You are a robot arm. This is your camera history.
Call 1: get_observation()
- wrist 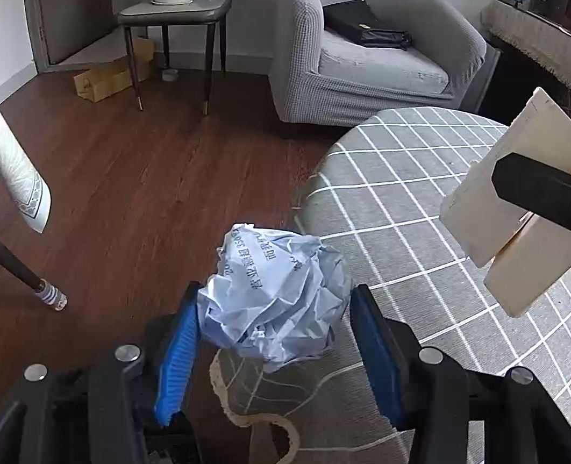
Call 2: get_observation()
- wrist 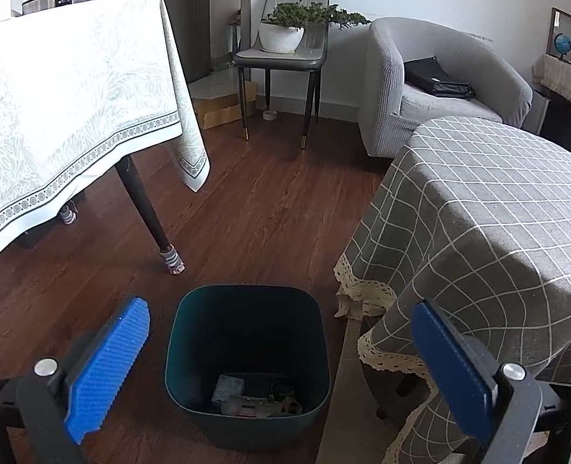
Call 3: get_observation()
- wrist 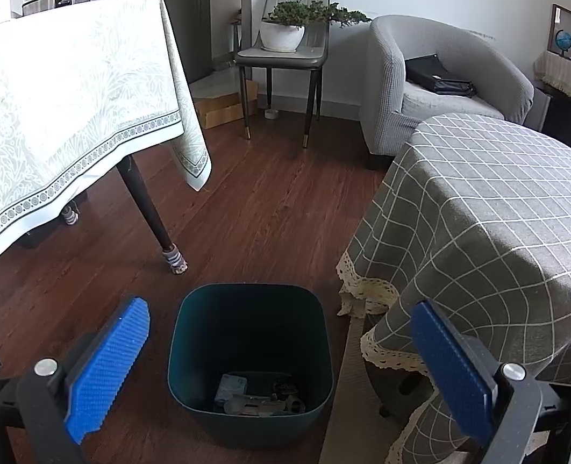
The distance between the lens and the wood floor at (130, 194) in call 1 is 36 inches.
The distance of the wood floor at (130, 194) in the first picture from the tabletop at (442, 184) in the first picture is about 35 inches.
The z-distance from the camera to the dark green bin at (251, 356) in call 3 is 26 inches.
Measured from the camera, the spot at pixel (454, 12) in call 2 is 51 inches away.
